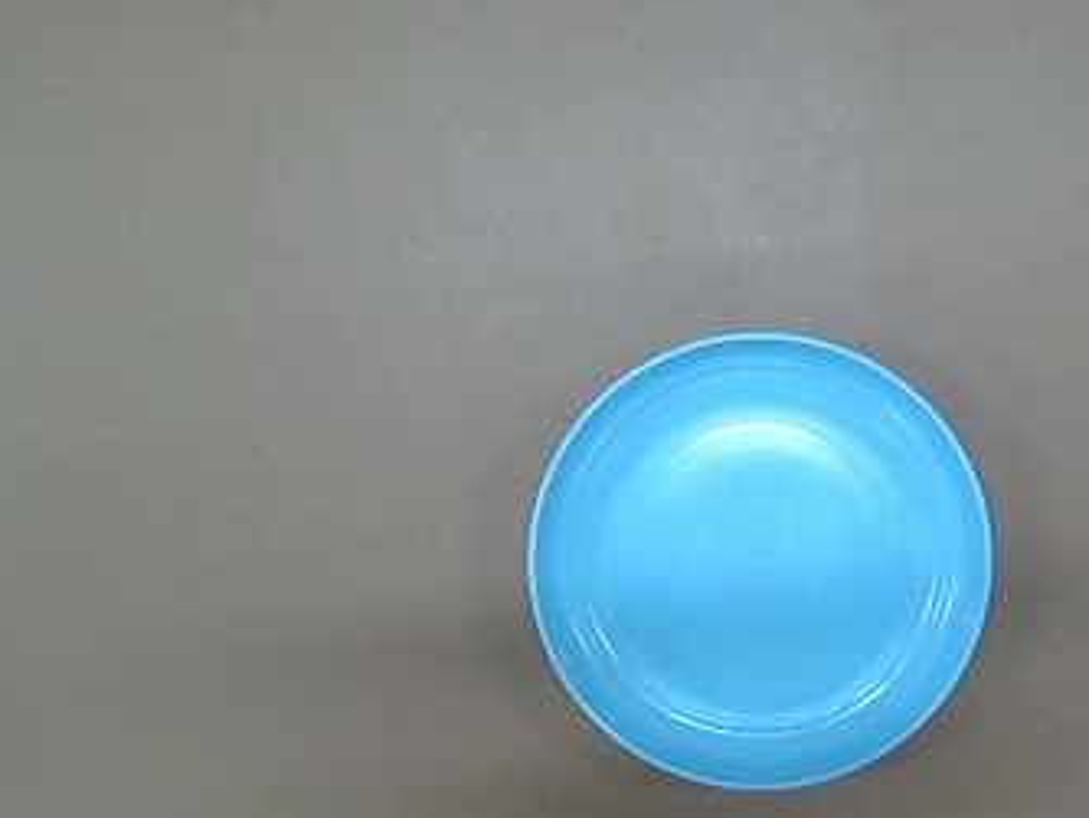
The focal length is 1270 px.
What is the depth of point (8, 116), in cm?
53.7
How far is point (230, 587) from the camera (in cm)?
56.6
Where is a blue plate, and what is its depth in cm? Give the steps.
Location: (763, 525)
Endpoints: (531, 561), (989, 561)
Apparent size = 989 − 531 = 458 px
True size ≈ 19.8 cm
Depth = focal length × true size ÷ apparent size = 1270 × 19.8 ÷ 458 = 54.9 cm
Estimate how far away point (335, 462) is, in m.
0.559
